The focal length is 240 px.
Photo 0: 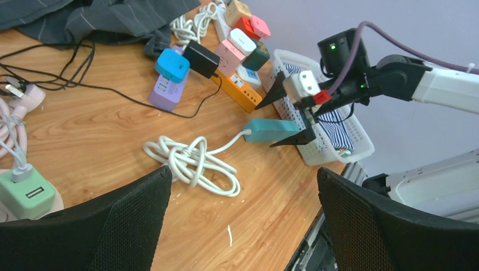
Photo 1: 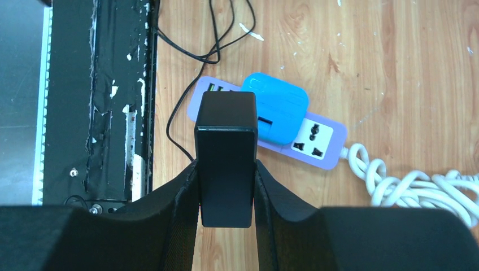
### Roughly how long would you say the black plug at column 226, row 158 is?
about 7.9 cm

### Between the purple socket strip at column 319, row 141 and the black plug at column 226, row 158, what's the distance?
about 14.9 cm

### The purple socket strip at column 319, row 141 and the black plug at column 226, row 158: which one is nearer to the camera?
the black plug

